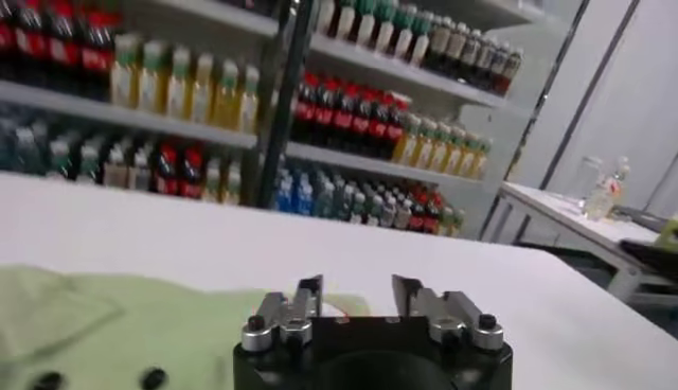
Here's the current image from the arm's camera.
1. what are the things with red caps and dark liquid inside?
bottles of dark soda
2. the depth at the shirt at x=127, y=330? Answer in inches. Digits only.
10.4
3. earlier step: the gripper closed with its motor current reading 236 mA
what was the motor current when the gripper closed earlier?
236 mA
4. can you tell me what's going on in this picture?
a black and silver gripper is over a white table with a light green cloth item on it, and shelves full of bottled drinks stand behind.
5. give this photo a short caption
gripper at a white table near drink shelves
